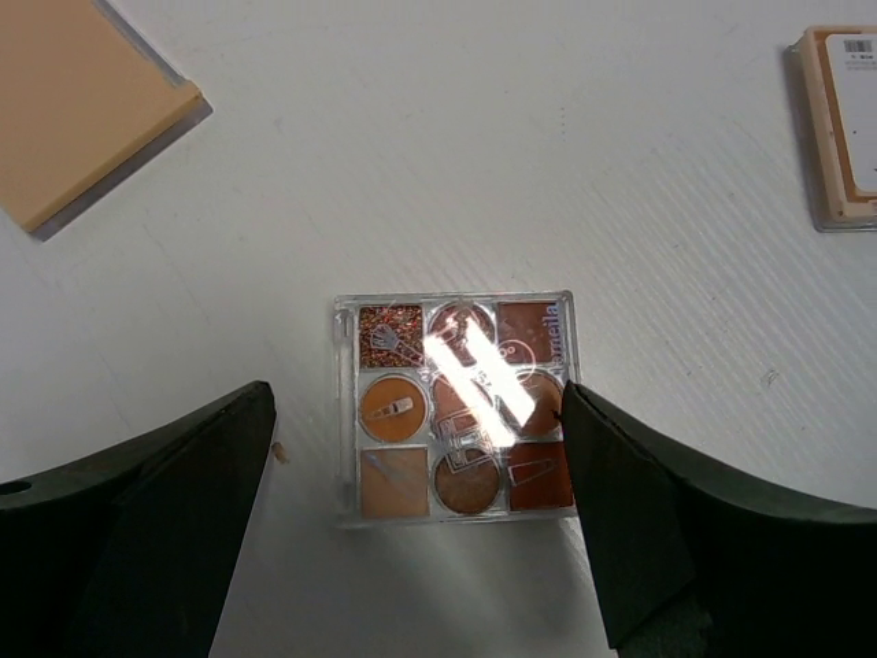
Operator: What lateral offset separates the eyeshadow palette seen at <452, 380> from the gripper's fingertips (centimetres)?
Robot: right: 1.0 centimetres
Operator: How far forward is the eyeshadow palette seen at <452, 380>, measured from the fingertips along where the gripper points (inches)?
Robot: 0.4 inches
